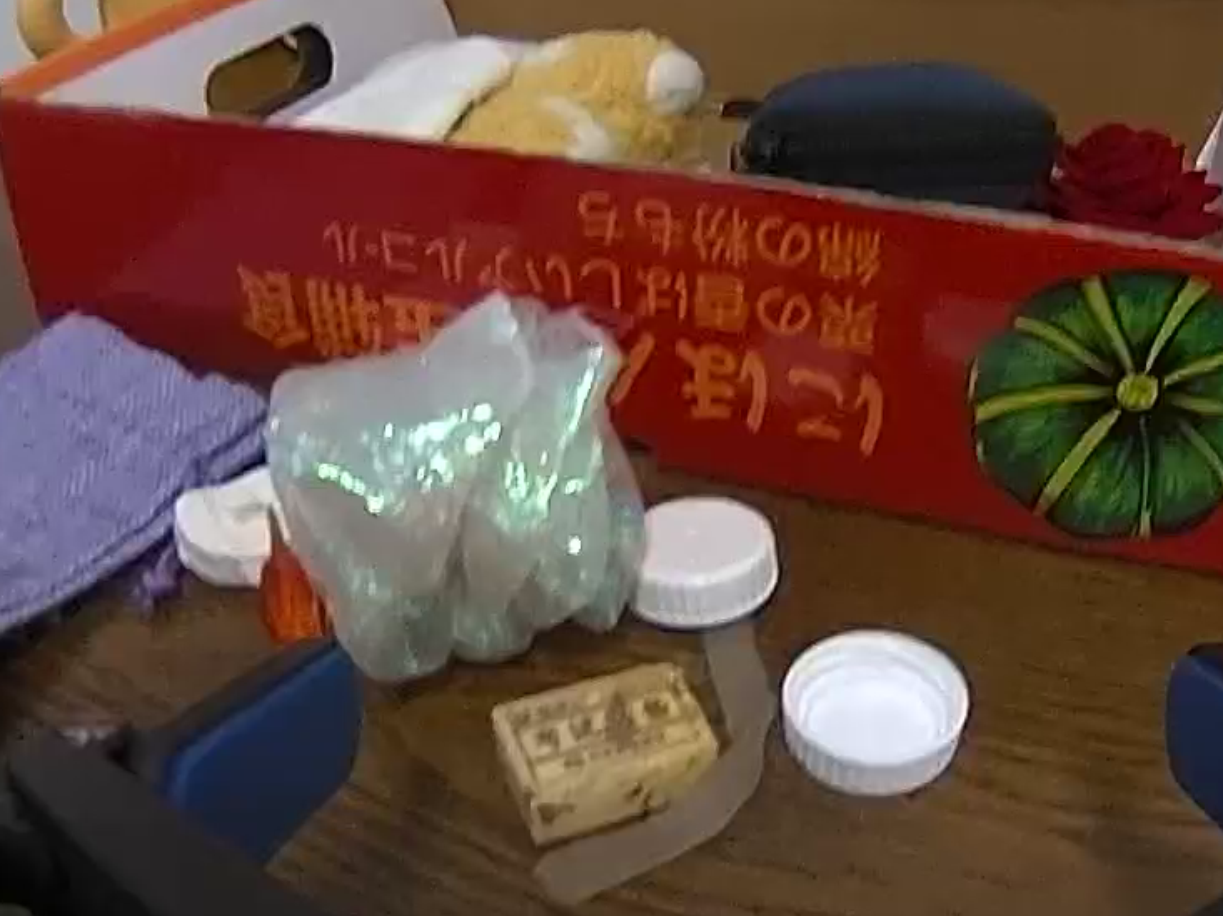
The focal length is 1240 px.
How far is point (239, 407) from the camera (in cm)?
26.2
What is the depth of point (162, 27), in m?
0.332
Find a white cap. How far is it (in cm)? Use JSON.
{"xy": [870, 701], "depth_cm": 19.5}
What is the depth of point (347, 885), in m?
0.167
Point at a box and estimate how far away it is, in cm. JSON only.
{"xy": [1028, 377], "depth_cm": 22.3}
